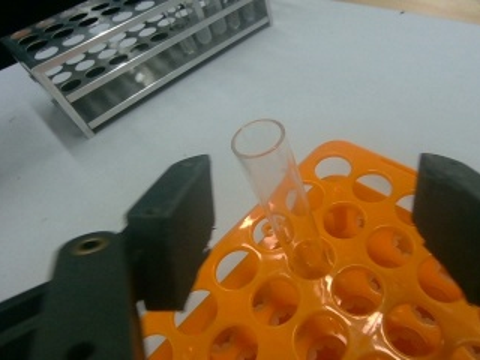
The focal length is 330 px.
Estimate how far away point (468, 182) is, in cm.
7.9
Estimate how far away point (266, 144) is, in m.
0.09
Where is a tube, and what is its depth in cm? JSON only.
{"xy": [261, 147], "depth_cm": 9.2}
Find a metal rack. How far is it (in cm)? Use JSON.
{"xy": [108, 50], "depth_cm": 29.3}
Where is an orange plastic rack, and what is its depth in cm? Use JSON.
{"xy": [384, 311], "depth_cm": 11.7}
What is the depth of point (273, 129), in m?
0.09
